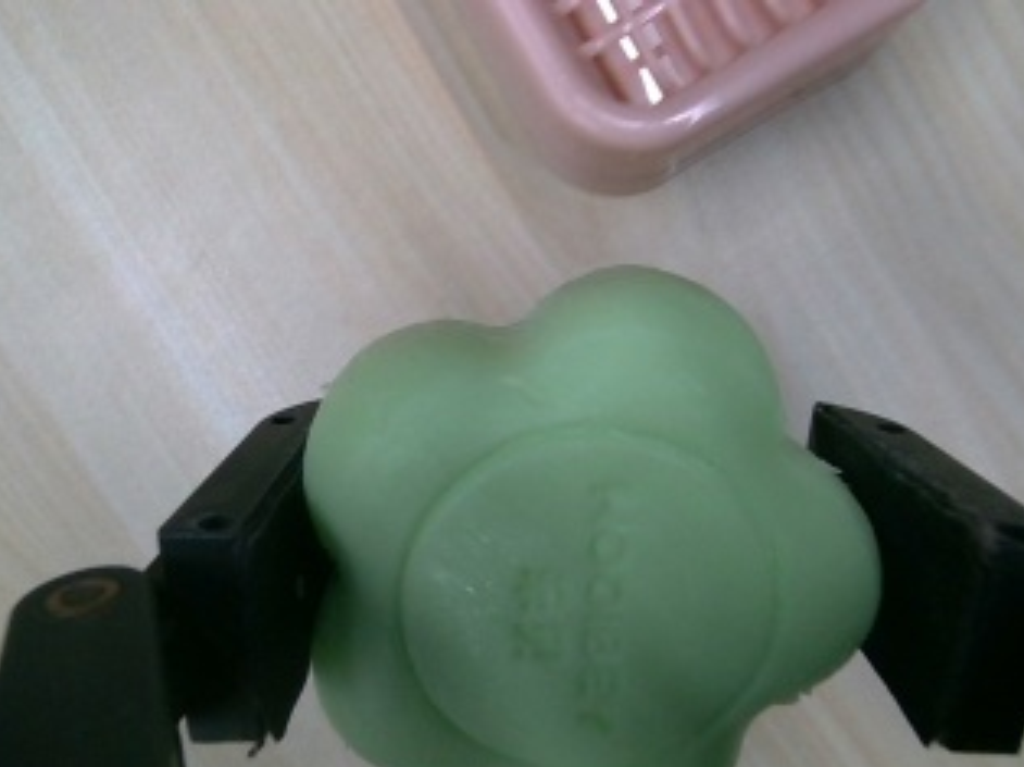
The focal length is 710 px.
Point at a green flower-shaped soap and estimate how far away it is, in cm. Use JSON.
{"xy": [604, 589], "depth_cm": 6.6}
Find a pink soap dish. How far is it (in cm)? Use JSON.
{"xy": [634, 79], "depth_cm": 14.2}
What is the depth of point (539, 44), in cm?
12.4
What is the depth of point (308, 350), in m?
0.162
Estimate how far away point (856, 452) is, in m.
0.085
